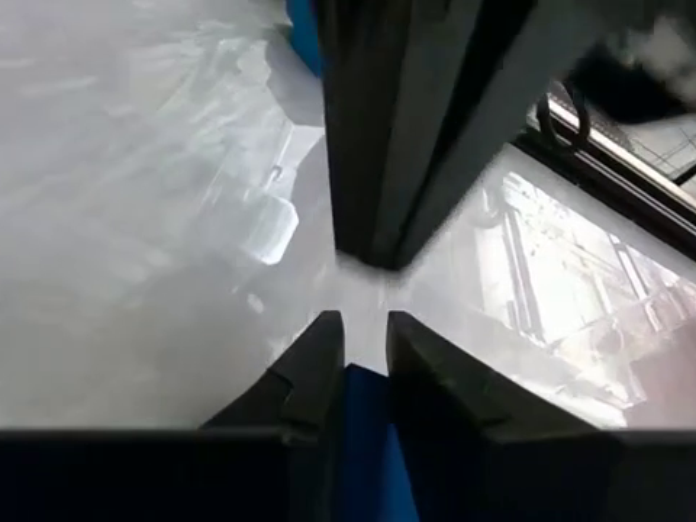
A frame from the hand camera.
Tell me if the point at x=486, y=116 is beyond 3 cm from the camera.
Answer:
yes
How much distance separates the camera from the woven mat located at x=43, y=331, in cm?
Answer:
not in frame
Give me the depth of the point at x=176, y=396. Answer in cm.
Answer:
10.1
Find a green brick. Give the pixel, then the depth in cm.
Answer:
green brick not found
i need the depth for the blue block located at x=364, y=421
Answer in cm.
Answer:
9.1
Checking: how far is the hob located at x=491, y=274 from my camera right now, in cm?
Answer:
not in the image
